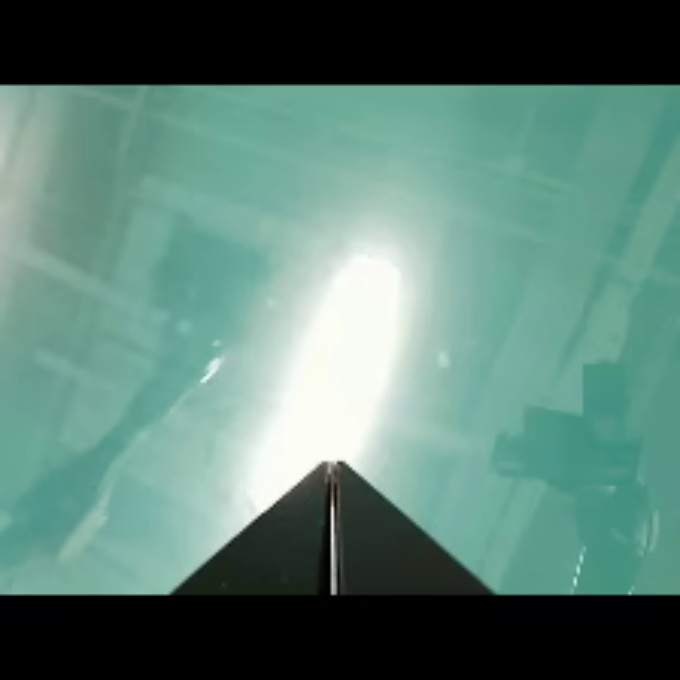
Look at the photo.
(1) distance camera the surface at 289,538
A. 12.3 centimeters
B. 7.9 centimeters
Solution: A.
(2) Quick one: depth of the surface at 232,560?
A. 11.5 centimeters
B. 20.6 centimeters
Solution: A.
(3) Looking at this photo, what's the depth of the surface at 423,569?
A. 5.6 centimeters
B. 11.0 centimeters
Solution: B.
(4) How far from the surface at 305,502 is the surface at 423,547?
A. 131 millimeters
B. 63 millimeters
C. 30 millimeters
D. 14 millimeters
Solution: C.
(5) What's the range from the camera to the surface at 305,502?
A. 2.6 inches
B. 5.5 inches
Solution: B.
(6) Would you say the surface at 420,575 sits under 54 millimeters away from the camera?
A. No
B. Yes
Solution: A.
